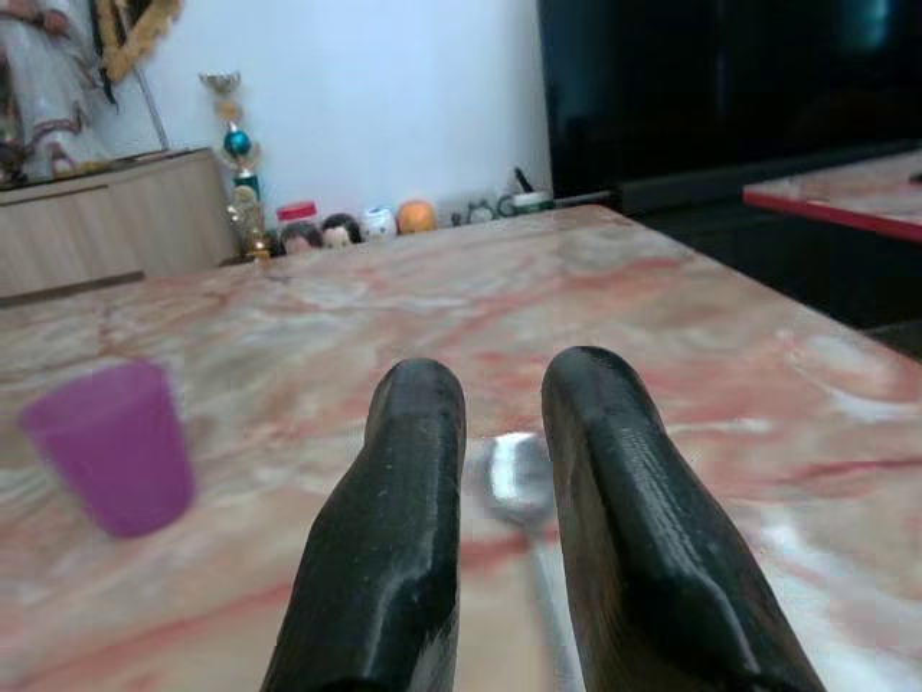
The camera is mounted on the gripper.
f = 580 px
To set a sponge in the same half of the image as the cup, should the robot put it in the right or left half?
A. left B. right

A. left

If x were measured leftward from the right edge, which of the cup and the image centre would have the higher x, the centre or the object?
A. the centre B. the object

B. the object

